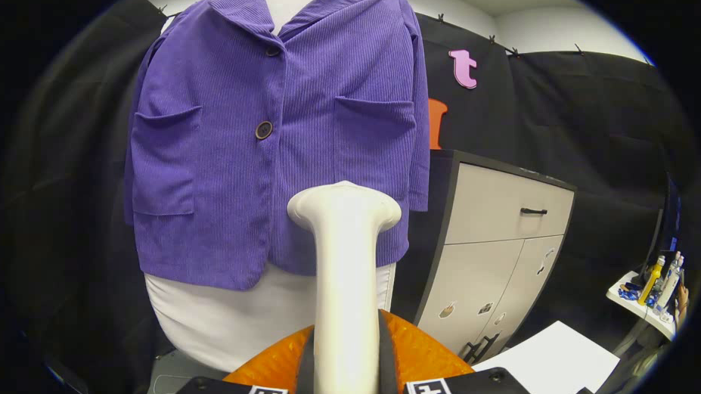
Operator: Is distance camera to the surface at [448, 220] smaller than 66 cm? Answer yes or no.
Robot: yes
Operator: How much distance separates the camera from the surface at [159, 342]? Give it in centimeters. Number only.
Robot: 66.2
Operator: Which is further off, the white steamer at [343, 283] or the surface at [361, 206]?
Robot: surface at [361, 206]
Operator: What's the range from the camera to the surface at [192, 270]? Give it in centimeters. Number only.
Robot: 23.6
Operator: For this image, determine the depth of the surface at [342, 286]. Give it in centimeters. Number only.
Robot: 11.7
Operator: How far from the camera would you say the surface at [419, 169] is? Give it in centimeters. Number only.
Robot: 34.9
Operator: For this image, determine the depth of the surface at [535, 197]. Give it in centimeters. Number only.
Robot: 43.2
